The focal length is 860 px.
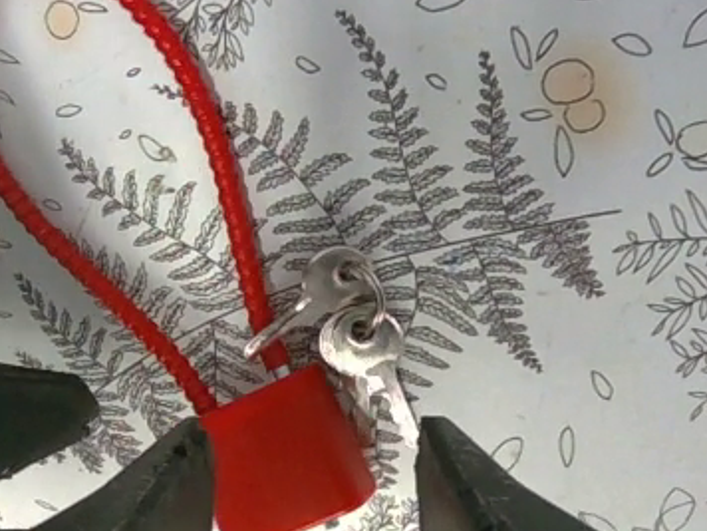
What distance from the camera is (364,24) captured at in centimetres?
16.5

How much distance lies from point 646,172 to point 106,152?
112 millimetres

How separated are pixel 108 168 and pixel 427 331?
3.13 inches

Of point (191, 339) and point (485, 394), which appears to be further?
point (191, 339)

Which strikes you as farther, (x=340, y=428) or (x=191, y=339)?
(x=191, y=339)

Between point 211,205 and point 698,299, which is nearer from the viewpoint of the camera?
point 698,299

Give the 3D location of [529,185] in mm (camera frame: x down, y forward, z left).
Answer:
(-14, 163, -32)

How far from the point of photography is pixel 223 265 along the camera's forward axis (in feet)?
0.617

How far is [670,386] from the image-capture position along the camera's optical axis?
0.163m

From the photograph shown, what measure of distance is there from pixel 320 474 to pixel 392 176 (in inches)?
2.40

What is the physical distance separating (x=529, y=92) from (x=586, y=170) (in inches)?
0.68

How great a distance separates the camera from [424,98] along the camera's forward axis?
6.48 inches

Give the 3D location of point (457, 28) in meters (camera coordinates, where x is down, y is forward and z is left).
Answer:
(-0.042, 0.160, -0.019)

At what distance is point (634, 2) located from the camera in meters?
0.149

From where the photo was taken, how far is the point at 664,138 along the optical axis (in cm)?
15.3

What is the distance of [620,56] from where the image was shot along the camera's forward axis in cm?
15.2

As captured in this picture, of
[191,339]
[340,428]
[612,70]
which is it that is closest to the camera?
[612,70]

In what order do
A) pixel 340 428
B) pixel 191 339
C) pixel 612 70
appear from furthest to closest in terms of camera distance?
pixel 191 339
pixel 340 428
pixel 612 70

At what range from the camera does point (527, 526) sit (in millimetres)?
94

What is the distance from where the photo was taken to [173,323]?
0.196 m

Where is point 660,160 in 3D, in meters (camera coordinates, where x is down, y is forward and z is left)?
(-0.018, 0.154, -0.053)
